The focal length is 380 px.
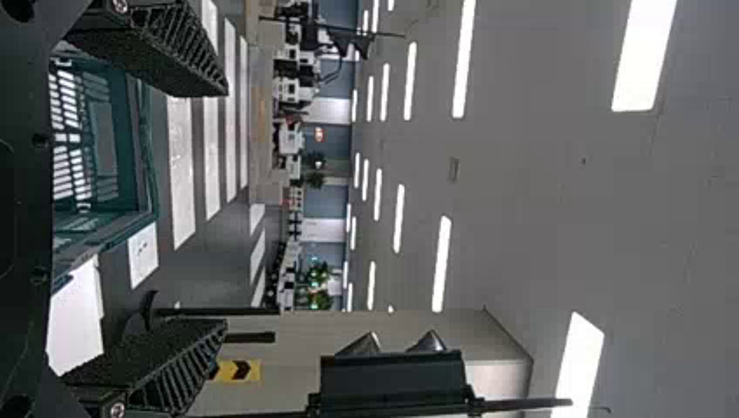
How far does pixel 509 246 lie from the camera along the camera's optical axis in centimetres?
309.0

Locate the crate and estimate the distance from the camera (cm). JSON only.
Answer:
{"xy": [147, 148], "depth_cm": 46.1}

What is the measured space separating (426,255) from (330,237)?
7936mm

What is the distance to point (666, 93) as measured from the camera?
1.727 metres

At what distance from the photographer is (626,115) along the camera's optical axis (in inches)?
76.62

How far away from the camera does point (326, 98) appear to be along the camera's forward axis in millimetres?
12604

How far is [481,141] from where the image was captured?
367.0cm

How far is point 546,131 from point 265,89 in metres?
5.707

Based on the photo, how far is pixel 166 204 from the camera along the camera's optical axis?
2.890 meters

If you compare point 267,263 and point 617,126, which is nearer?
point 617,126

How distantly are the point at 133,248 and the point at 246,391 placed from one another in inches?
45.99

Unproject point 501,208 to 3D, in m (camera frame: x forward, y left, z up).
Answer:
(3.242, -1.127, -0.008)

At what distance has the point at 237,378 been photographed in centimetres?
239.4

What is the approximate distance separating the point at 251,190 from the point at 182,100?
3.550 metres

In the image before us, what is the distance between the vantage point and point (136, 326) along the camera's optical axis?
236.1 centimetres

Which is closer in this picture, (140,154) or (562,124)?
(140,154)

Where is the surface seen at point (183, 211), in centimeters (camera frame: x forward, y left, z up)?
(327.0, 161.2, -3.8)

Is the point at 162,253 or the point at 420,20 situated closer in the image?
the point at 162,253
